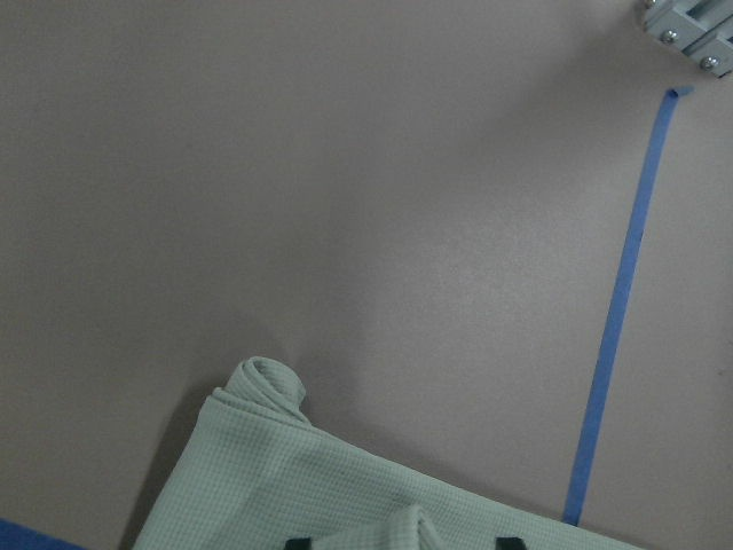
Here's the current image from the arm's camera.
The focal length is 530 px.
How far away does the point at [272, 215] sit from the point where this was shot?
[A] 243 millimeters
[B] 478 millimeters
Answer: A
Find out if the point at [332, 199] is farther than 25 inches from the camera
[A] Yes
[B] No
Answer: B
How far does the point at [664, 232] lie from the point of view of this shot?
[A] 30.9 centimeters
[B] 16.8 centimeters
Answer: A
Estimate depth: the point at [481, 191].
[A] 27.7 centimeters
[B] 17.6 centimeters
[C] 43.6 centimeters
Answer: A
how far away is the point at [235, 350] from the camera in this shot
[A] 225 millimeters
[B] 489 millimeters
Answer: A
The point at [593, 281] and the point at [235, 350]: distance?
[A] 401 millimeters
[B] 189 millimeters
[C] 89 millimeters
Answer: B
